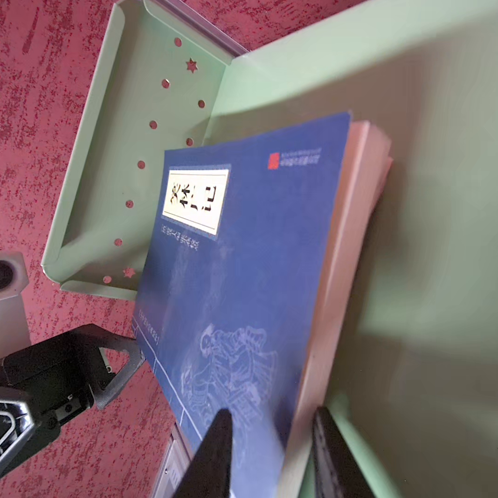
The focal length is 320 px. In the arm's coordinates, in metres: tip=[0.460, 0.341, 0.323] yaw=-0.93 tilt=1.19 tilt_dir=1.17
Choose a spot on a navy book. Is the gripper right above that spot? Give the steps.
Navy book: pixel (242, 226)
Spot straight below the gripper: (270, 428)
Error right in the picture ≈ -0.010 m
Error up in the picture ≈ 0.069 m
Picture right, in the arm's axes = (cos(yaw), sin(yaw)) = (cos(-0.93), sin(-0.93)) = (0.598, -0.802)
Picture up, in the arm's axes = (-sin(yaw), cos(yaw)) = (0.802, 0.598)
Move = error right × picture right + error up × picture up = -0.010 × (0.598, -0.802) + 0.069 × (0.802, 0.598) = (0.049, 0.049) m
New position = tip + move = (0.460, 0.341) + (0.049, 0.049) = (0.509, 0.390) m
Length of the move = √(0.049² + 0.049²) = 0.069 m
Lined up (within 0.02 m)? 0.069 ≥ 0.02, so no
